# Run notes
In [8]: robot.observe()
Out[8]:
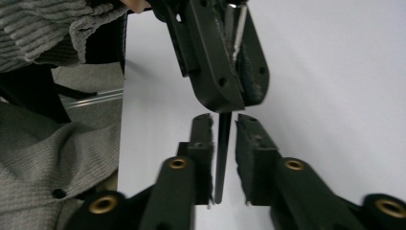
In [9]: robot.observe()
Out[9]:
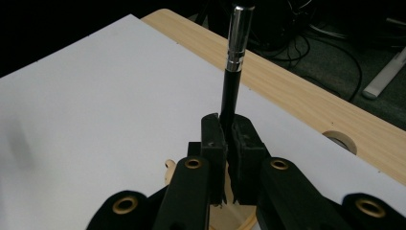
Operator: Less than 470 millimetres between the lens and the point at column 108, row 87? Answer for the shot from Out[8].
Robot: nope
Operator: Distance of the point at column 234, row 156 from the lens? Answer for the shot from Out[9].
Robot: Estimated at 84 millimetres.
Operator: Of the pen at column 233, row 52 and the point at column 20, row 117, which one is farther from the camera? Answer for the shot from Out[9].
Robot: Probably the point at column 20, row 117.
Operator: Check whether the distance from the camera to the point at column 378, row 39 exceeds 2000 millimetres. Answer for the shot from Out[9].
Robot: nope
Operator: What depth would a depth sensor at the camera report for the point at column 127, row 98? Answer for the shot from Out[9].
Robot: Maybe 361 millimetres.
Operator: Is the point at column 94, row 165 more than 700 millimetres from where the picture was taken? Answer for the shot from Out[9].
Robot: nope
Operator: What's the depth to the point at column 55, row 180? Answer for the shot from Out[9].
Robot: That's 285 millimetres.
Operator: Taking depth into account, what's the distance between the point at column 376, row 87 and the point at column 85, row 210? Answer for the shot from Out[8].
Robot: My estimate is 300 millimetres.
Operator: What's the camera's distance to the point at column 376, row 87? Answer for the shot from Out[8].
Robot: Roughly 238 millimetres.
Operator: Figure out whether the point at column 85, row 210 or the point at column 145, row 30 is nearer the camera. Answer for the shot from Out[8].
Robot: The nearer one is the point at column 85, row 210.
